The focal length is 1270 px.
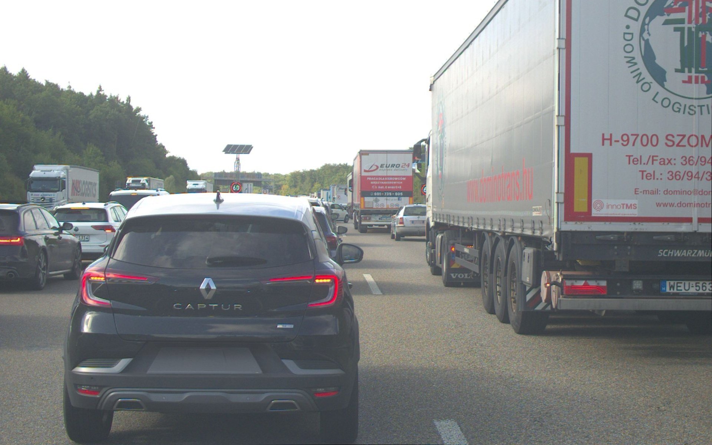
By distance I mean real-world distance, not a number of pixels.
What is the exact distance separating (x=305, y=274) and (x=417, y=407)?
2.42m

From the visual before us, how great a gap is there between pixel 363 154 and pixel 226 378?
52.7 metres

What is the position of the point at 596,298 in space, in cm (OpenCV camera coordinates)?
(218, 72, 1142)

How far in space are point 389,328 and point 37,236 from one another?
25.1 ft

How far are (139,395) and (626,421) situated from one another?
3700 mm

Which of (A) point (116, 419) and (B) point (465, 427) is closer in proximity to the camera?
(A) point (116, 419)

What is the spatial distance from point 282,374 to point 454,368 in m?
4.67

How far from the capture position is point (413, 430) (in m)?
8.55

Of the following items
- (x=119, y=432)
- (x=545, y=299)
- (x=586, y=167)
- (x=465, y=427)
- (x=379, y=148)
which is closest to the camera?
(x=119, y=432)

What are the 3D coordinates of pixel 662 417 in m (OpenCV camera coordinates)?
(2.21, 1.42, 9.11)

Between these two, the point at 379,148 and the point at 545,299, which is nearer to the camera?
the point at 545,299

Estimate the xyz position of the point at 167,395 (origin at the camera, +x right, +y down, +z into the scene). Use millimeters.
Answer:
(-1040, 981, 7095)

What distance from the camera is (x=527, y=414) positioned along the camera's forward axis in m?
9.17

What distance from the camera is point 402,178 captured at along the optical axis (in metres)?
59.9

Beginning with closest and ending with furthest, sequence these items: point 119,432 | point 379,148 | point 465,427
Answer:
point 119,432, point 465,427, point 379,148

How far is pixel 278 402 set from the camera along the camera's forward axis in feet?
23.3

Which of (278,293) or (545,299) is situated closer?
(278,293)

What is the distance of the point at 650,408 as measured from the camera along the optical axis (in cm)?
955

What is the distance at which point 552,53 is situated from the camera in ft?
38.4

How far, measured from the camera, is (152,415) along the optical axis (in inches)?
280

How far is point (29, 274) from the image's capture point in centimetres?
2023

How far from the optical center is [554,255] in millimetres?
13139

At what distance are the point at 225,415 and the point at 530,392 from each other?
3900 mm
